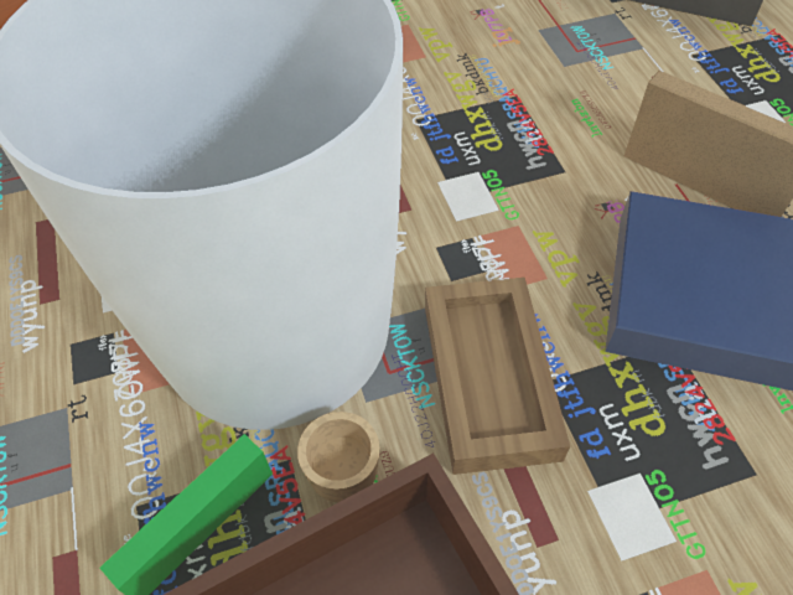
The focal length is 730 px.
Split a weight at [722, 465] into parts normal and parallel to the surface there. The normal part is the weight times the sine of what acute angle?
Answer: Approximately 90 deg
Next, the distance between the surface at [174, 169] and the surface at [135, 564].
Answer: Approximately 0.161 meters
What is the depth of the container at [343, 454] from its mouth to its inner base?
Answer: Approximately 0.015 meters
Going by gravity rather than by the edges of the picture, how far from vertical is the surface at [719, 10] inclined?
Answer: Approximately 0 deg
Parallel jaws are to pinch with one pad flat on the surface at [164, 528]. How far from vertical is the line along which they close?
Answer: Approximately 0 deg
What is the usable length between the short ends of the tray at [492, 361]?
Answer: Approximately 0.069 meters
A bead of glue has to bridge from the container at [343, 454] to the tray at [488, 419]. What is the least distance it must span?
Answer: Approximately 0.029 meters
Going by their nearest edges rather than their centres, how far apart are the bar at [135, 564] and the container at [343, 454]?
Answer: Approximately 0.013 meters
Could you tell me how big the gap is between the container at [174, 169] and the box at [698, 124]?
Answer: Approximately 0.153 meters
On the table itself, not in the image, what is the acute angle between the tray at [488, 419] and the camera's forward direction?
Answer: Approximately 5 deg
